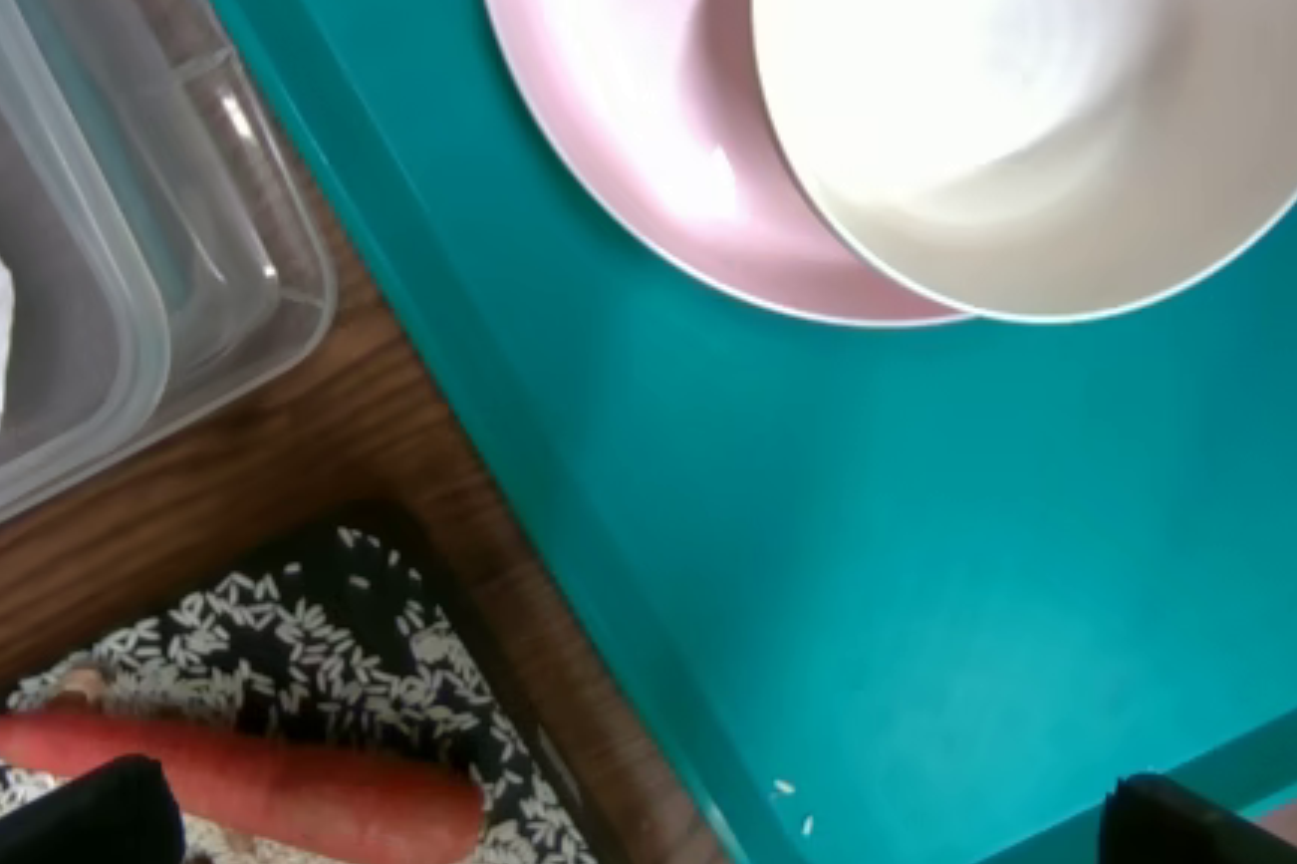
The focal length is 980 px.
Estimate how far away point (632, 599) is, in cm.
26.0
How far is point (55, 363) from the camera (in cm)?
23.8
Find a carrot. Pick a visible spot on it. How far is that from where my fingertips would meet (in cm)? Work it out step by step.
Where the fingertips would meet: pixel (633, 809), depth: about 9.5 cm
Carrot: pixel (384, 811), depth: about 24.5 cm
Ahead = object depth - fingertip depth = 24.5 - 9.5 = 15.0 cm
Right of the fingertips: about -6.5 cm
Down from the fingertips: about 5.4 cm
Total distance = sqrt(ahead^2 + right^2 + down^2) = sqrt(15.0^2 + (-6.5)^2 + 5.4^2) = 17.2 cm
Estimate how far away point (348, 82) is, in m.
0.227
